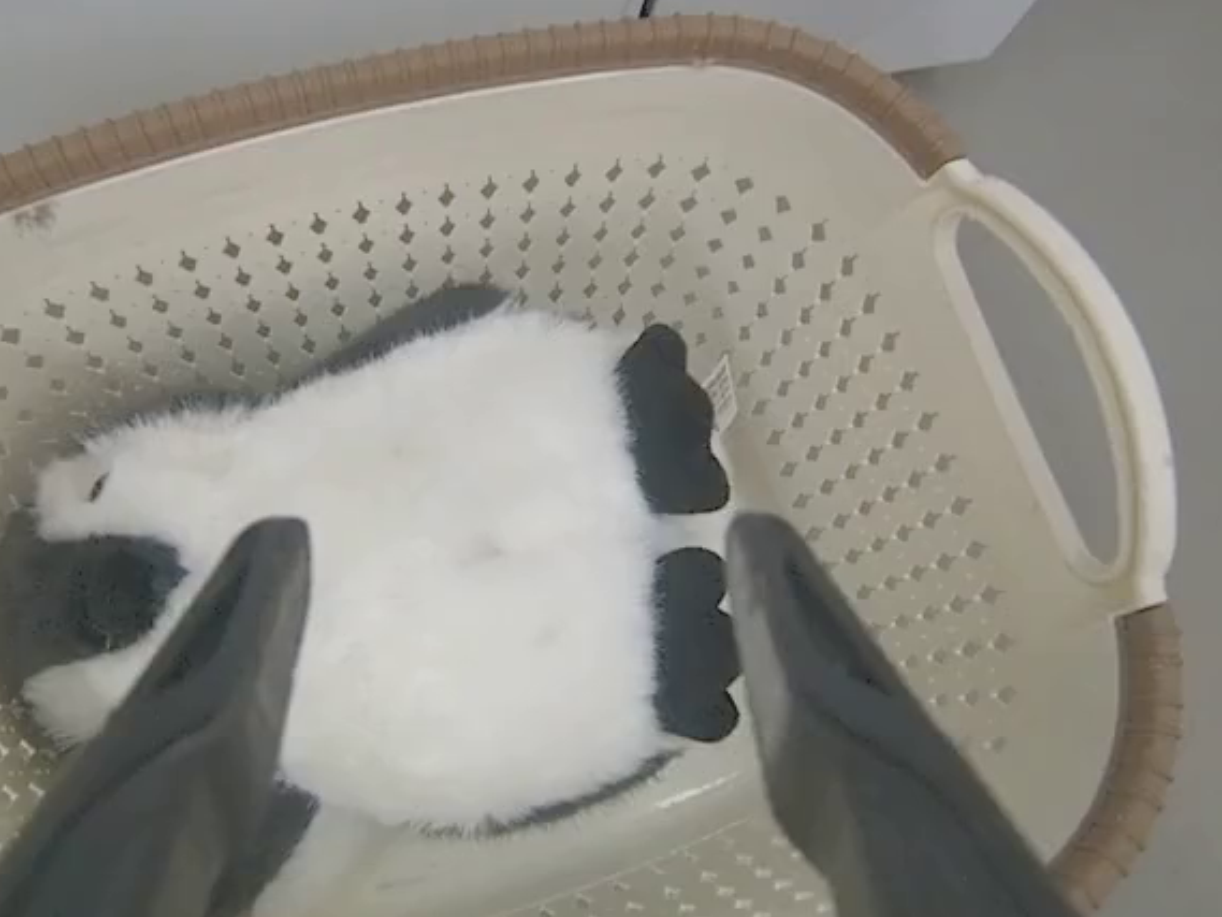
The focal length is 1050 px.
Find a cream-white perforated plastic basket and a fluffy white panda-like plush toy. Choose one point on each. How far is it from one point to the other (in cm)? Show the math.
Cream-white perforated plastic basket: at (374, 78), depth ~ 26.9 cm
Fluffy white panda-like plush toy: at (462, 602), depth ~ 25.7 cm
Difference across the image ~ 13.5 cm
Depth difference = 26.9 - 25.7 = 1.2 cm
Distance = sqrt(difference across the image**2 + depth difference**2) = sqrt(13.5**2 + 1.2**2) = 13.6 cm
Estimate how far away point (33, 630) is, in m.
0.296
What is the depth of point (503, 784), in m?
0.275
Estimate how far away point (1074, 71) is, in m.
0.471
